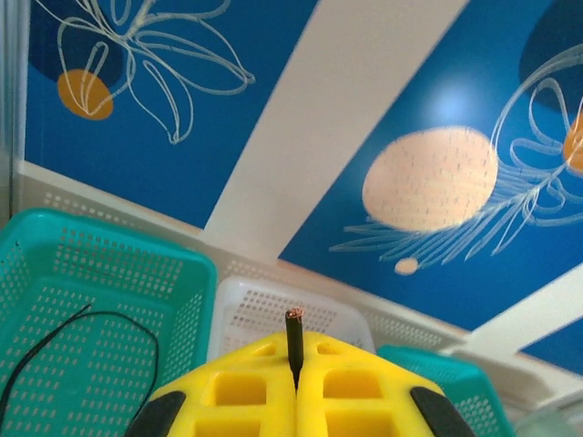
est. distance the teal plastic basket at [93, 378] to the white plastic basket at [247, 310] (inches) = 8.8
